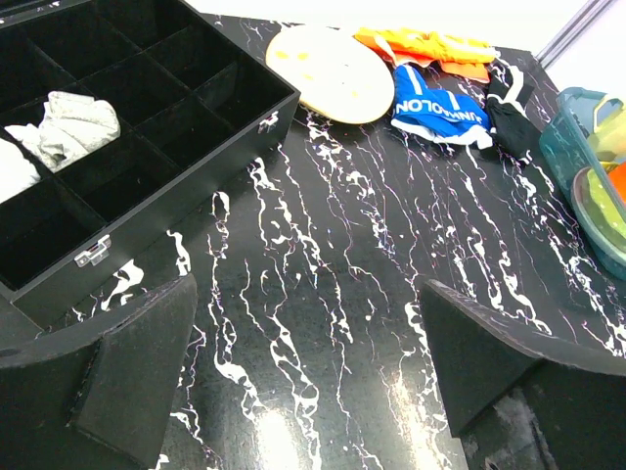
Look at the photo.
Input: Is the open black compartment box at (x=118, y=166) nearer to the point the photo was taken from than the surface at (x=431, y=183)?
Output: yes
Input: please estimate depth for the surface at (x=250, y=50)
Use centimeters.
Output: 57.2 cm
Input: Farther one, the surface at (x=487, y=377) or the surface at (x=506, y=51)?
Output: the surface at (x=506, y=51)
Input: How much extra distance from the camera does the surface at (x=2, y=195) have compared with the surface at (x=81, y=356) (centimeters)?
Output: 24.0 cm
Input: How far away does the surface at (x=258, y=400) sit from the point where this was shot (centimeters)?
Output: 35.3 cm
Input: Estimate, in the real 3D scene, the distance from the surface at (x=506, y=51) to the open black compartment box at (x=118, y=166). Use centimeters.
Output: 82.5 cm
